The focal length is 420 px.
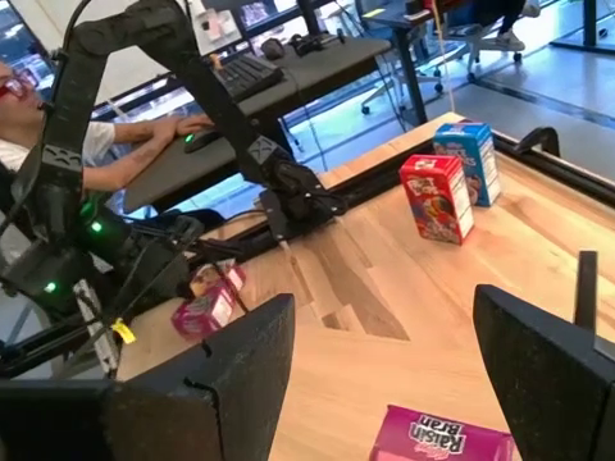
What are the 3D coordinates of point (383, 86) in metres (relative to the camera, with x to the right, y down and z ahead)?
(0.644, -1.204, 3.423)

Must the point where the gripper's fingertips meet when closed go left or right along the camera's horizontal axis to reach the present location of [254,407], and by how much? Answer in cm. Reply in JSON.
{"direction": "left", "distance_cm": 3.0}

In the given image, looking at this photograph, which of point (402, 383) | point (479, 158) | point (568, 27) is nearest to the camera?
point (402, 383)

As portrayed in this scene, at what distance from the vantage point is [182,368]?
2.59 inches

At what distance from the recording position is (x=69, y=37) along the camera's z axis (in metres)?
0.496

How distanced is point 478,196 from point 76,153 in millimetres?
539

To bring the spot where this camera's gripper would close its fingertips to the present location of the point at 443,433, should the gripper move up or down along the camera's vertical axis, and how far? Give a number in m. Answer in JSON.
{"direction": "down", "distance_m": 0.089}

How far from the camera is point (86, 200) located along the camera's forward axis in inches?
21.07

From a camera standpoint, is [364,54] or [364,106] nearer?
[364,54]

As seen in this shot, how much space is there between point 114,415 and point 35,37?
343.1 centimetres

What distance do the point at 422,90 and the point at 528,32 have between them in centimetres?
106.1

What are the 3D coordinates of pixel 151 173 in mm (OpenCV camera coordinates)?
(-416, -154, 1162)

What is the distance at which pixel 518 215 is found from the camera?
572 millimetres

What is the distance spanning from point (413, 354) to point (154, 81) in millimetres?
3055

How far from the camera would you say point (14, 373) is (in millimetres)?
761

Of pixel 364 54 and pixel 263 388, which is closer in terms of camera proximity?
pixel 263 388

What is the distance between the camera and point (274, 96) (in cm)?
105.7

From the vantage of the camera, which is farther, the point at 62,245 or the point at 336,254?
the point at 336,254

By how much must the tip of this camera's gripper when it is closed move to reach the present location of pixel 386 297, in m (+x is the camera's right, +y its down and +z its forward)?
(0.086, 0.072, 0.444)

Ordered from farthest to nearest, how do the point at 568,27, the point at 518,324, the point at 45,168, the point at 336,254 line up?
the point at 568,27, the point at 336,254, the point at 45,168, the point at 518,324

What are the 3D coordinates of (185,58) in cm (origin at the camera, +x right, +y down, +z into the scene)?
(-15.9, -22.7, 56.2)

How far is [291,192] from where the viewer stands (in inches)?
28.51

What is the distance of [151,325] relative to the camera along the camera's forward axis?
71.8 cm

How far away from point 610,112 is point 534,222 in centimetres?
231.4

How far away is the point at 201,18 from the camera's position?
9.434 ft

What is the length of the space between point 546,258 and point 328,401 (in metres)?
0.319

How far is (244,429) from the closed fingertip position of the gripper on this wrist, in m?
0.051
